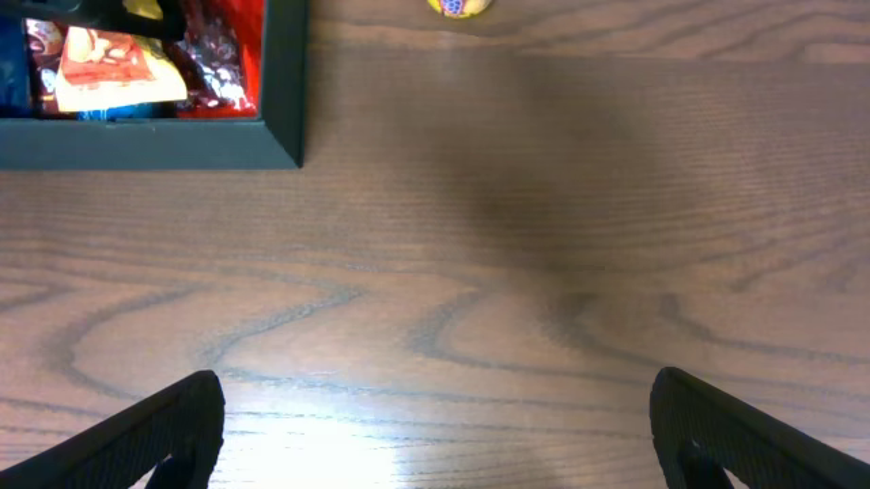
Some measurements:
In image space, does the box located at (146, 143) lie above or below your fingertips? above
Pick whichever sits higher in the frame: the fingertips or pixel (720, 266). pixel (720, 266)
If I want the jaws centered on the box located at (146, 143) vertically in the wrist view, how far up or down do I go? up 18 millimeters
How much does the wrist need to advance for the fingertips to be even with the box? about 183 millimeters
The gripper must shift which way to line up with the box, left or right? left
